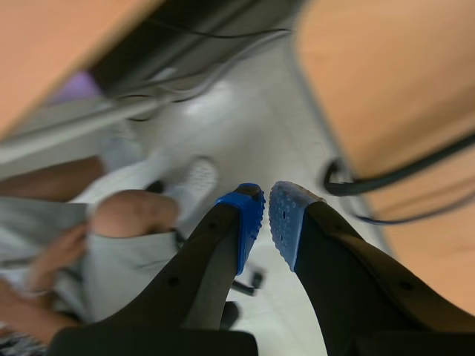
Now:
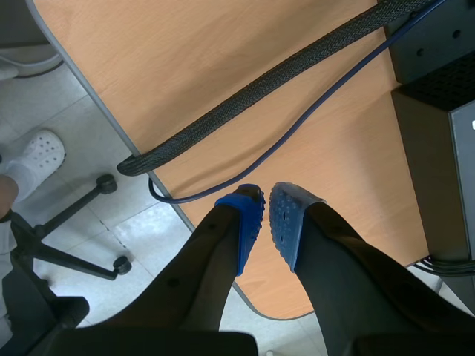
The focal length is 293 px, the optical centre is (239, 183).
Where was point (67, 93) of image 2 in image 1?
[210, 114]
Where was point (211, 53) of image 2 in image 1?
[450, 87]
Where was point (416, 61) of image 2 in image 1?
out of view
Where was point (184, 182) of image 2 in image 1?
[389, 206]
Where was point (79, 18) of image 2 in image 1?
[332, 61]
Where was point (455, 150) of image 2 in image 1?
out of view
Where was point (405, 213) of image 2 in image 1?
out of view
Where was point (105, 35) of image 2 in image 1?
[350, 74]
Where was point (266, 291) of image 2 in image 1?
hidden
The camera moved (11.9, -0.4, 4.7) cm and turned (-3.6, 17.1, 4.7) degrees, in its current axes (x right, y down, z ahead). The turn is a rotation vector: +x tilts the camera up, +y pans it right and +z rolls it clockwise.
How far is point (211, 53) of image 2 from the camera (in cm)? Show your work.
In image 1: (450, 87)
Lens distortion: small
With the camera's turn undone = (450, 87) rotated by (3.6, -17.1, -4.7) degrees = (333, 70)
Parallax in x = 333 - 211 = 122 px
Pixels from centre = 333 - 239 = 94 px
Depth = (focal length · move right - pixels from centre · move ahead) / parallax = (293 · 11.9 - 94 · 4.7) / 122 = (3486.7 - 441.8) / 122 = 3044.9 / 122 = 25.0 cm
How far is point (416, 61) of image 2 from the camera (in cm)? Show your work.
In image 1: out of view, so can't triangulate
Estimated depth ≈ 24.8 cm
